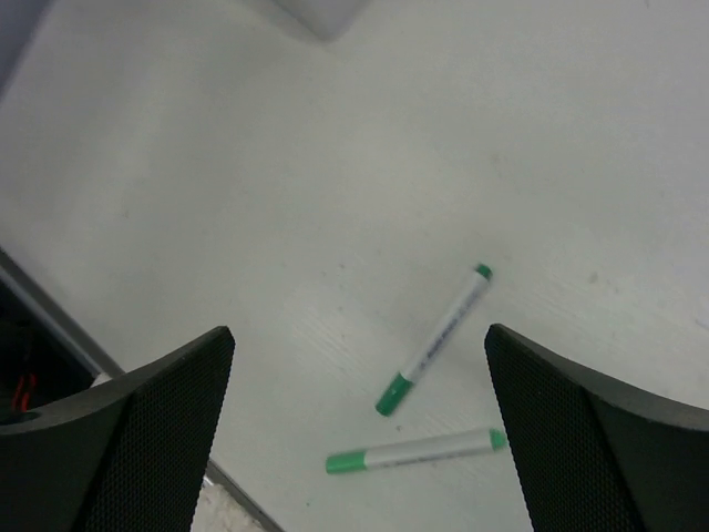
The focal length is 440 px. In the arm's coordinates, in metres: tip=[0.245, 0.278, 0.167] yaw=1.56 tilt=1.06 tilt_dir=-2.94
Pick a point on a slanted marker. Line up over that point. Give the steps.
Slanted marker: at (439, 337)
Going straight down, the gripper lands at: (443, 330)
Gap right in the picture ≈ -0.003 m
Gap up in the picture ≈ -0.004 m
Picture right, in the arm's axes = (cos(yaw), sin(yaw)) = (cos(1.56), sin(1.56)) = (0.011, 1.000)
Picture up, in the arm's axes = (-sin(yaw), cos(yaw)) = (-1.000, 0.011)
Move = gap right × picture right + gap up × picture up = -0.003 × (0.011, 1.000) + (-0.004) × (-1.000, 0.011) = (0.004, -0.003) m
Goal = tip + move = (0.245, 0.278) + (0.004, -0.003) = (0.249, 0.275) m
Length of the move = √(0.004² + (-0.003)²) = 0.005 m
Lined up already (within 0.02 m)? 0.005 < 0.02, so yes
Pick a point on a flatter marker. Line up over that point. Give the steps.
Flatter marker: at (410, 451)
Going straight down, the gripper lands at: (443, 330)
Gap right in the picture ≈ -0.023 m
Gap up in the picture ≈ -0.079 m
Picture right, in the arm's axes = (cos(yaw), sin(yaw)) = (cos(1.56), sin(1.56)) = (0.011, 1.000)
Picture up, in the arm's axes = (-sin(yaw), cos(yaw)) = (-1.000, 0.011)
Move = gap right × picture right + gap up × picture up = -0.023 × (0.011, 1.000) + (-0.079) × (-1.000, 0.011) = (0.079, -0.024) m
Goal = tip + move = (0.245, 0.278) + (0.079, -0.024) = (0.324, 0.254) m
Length of the move = √(0.079² + (-0.024)²) = 0.083 m
Lined up already (within 0.02 m)? 0.083 ≥ 0.02, so no
